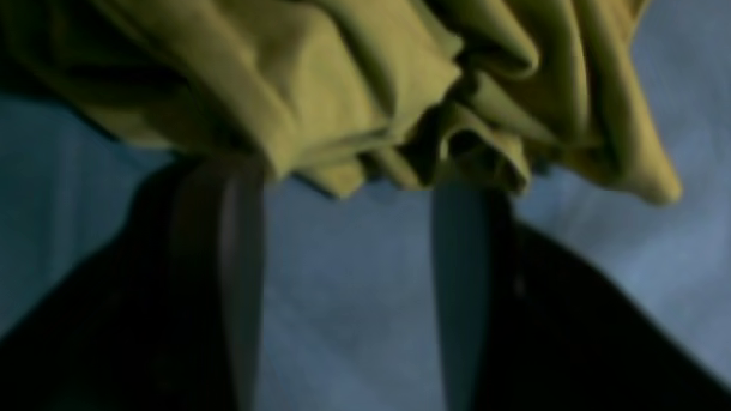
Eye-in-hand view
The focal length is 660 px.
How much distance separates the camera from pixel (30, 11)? About 17.5 centimeters.
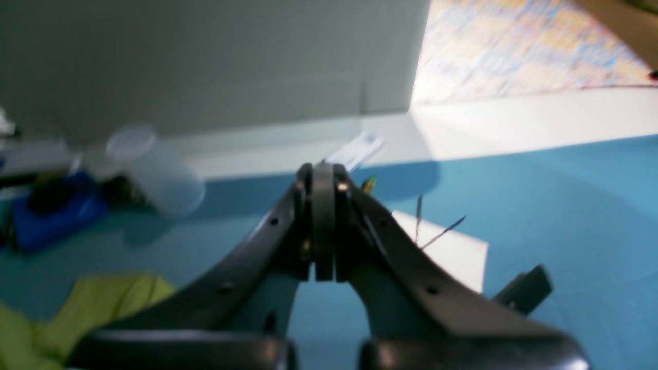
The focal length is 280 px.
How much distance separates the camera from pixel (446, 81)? About 60.4 centimeters.
